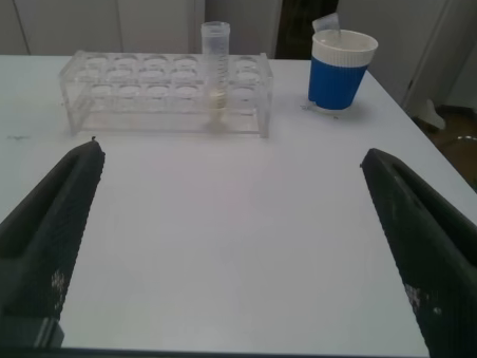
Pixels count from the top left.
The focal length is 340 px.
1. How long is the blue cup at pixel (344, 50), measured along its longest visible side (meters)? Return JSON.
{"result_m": 0.100}
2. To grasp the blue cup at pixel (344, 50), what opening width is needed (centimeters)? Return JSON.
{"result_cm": 6.2}
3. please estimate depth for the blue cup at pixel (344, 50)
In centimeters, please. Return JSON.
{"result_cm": 39.6}
